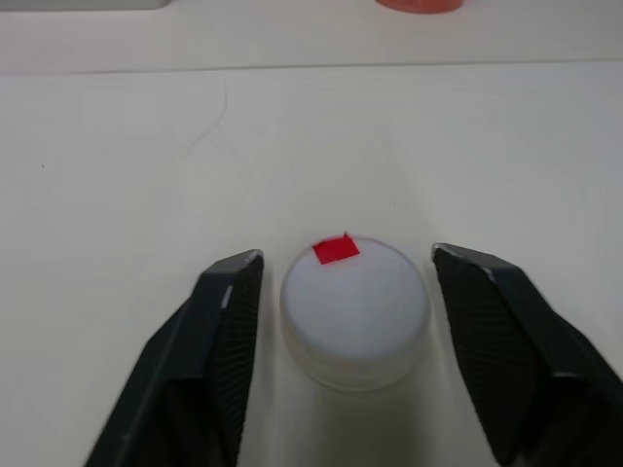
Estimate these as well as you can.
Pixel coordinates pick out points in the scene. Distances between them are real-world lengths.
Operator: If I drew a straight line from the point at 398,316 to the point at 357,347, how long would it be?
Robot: The distance from the point at 398,316 to the point at 357,347 is 1.2 centimeters.
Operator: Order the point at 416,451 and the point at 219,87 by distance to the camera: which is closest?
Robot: Out of the point at 416,451 and the point at 219,87, closest to the camera is the point at 416,451.
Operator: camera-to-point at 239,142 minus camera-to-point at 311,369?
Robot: The point at 239,142 sits deeper in the scene than the point at 311,369, by 6.7 centimeters.
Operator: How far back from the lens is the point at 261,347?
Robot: The point at 261,347 is at a depth of 9.9 centimeters.
